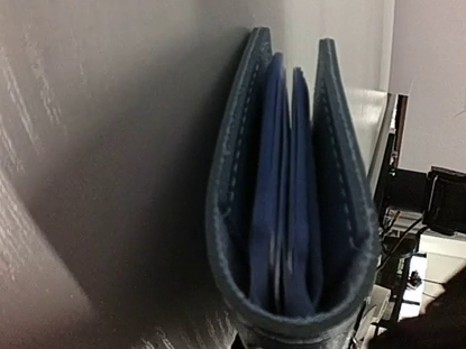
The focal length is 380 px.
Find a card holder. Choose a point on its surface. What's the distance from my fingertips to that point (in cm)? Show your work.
Where the fingertips would meet: pixel (283, 324), depth ≈ 9.3 cm
Card holder: pixel (293, 301), depth ≈ 4.8 cm
Forward = object depth − fingertip depth = 4.8 − 9.3 = -4.5 cm
Right of the fingertips ≈ 0.1 cm
Down from the fingertips ≈ -2.9 cm
Distance = √(forward² + right² + down²) = √((-4.5)² + 0.1² + (-2.9)²) = 5.4 cm
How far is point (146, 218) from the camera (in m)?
0.062
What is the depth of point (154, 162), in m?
0.062
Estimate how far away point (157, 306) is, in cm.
6.8
